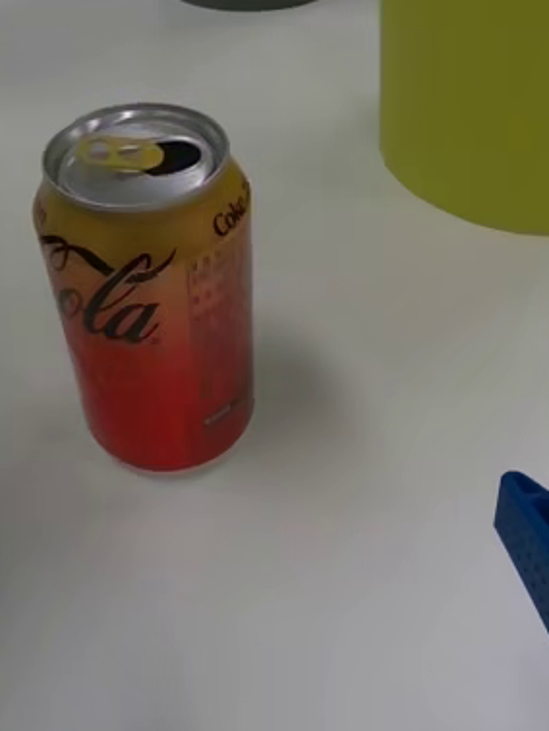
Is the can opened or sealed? It has been opened.
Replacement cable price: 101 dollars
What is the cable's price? 101 dollars
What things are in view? A soda can, a yellow-green rounded object, a blue piece at the right edge, a dark object at the top, and a white surface.
Find the depth of the can at 151,314. 22.3 cm
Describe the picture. An opened yellow and red cola can stands on a white surface, with a large yellow-green rounded object behind it and a blue piece at the right edge.
Nearer to camera: the surface at 356,528, or the surface at 317,142? the surface at 356,528
